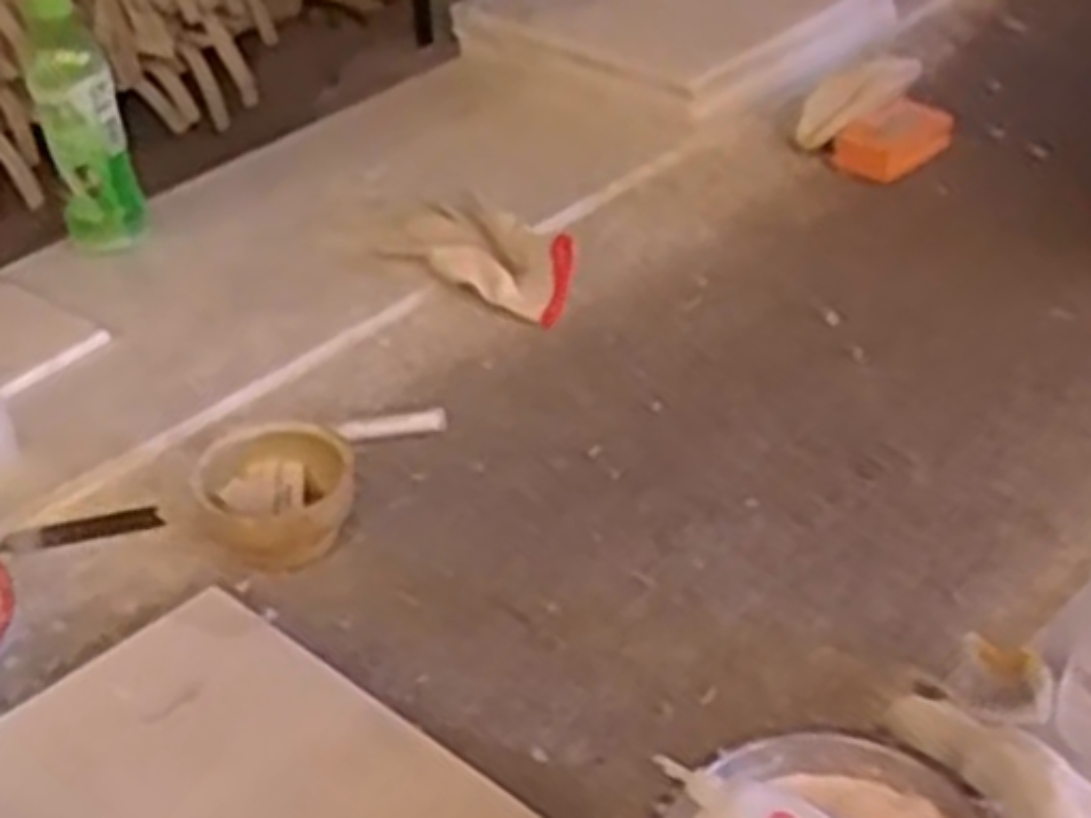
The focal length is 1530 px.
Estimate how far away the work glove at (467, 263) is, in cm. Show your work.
Endpoints: (384, 231), (569, 297)
Actual size ≈ 15.4 cm
Size in pixels = sqrt((569 - 384)^2 + (297 - 231)^2) = 196 px
Distance from the camera = focal length * actual size / size in pixels = 1530 * 15.4 / 196 = 120.2 cm
